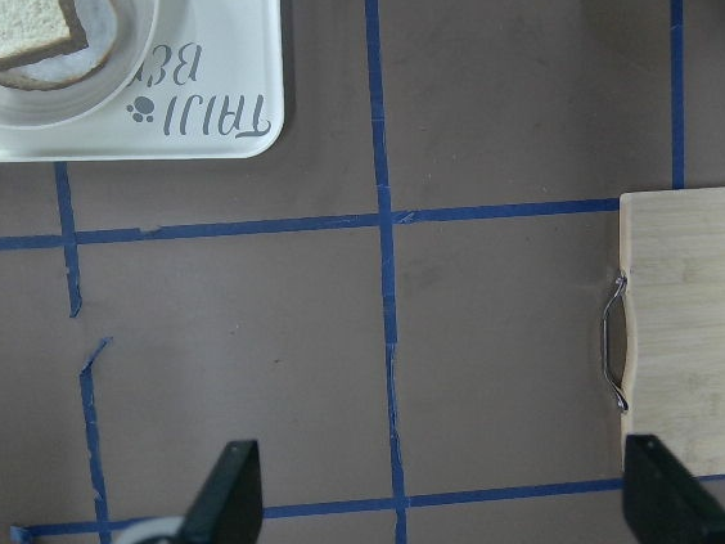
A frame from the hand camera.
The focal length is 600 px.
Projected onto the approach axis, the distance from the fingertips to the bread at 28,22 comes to 24.8 cm.
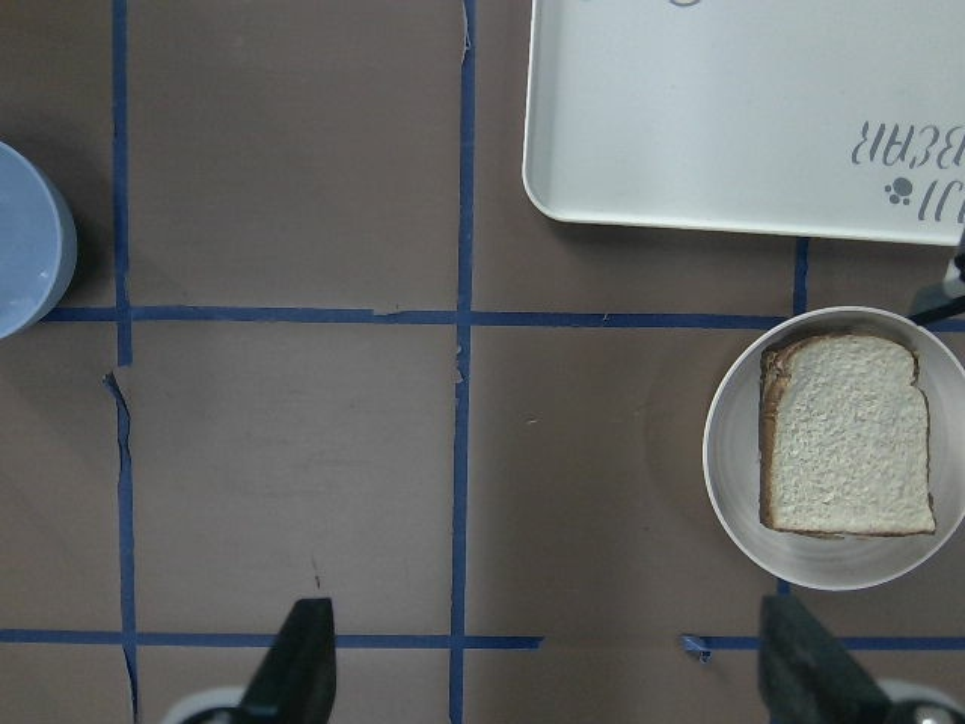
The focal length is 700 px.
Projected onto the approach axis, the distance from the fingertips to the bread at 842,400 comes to 31.8 cm.
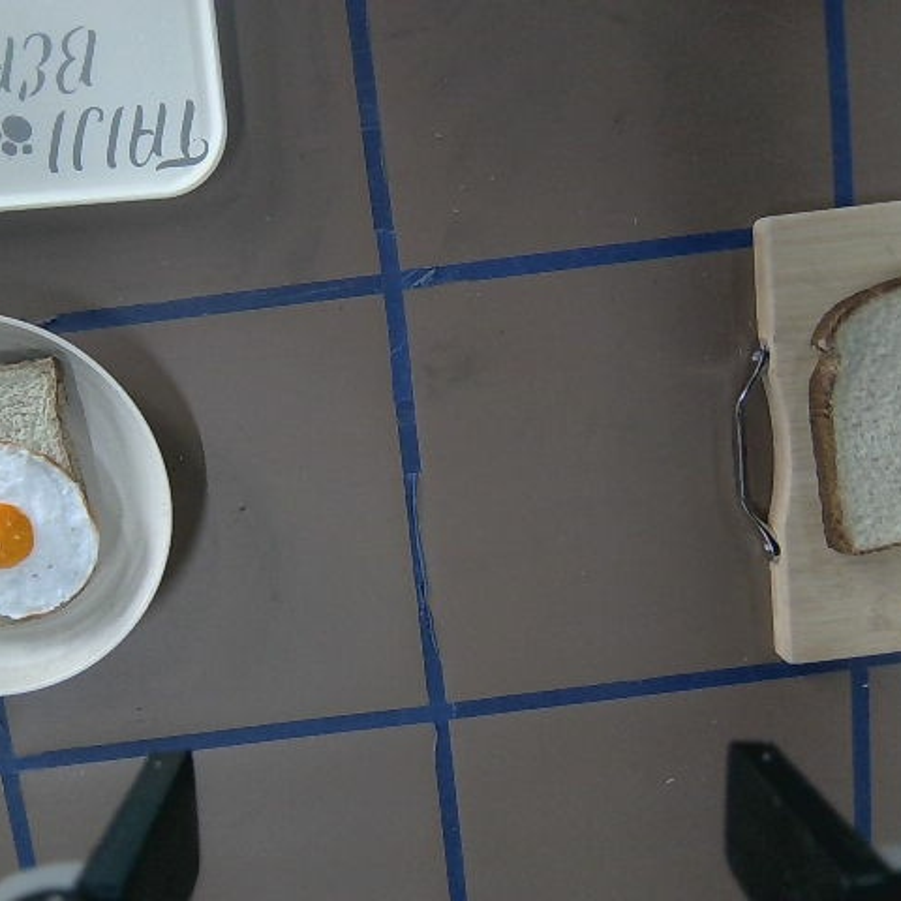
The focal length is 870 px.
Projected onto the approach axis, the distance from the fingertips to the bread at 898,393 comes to 28.8 cm.
